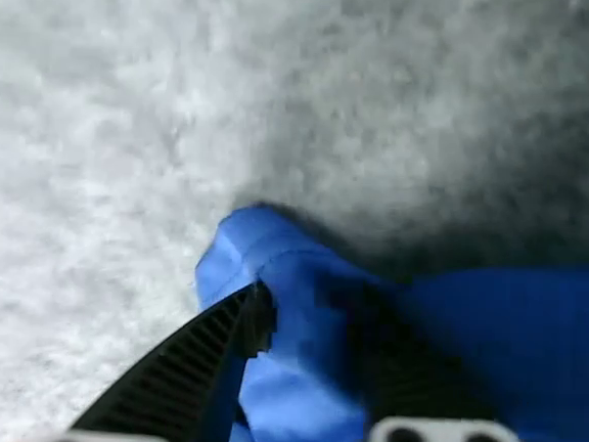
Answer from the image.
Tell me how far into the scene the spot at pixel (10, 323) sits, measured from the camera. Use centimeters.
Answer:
16.4cm
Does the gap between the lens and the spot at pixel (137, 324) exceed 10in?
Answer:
no
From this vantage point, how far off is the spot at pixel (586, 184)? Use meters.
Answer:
0.127m
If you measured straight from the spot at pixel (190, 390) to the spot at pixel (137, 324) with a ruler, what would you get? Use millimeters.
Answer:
81mm
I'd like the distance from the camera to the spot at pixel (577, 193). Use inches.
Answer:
5.1in
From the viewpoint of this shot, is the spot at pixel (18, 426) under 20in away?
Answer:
yes
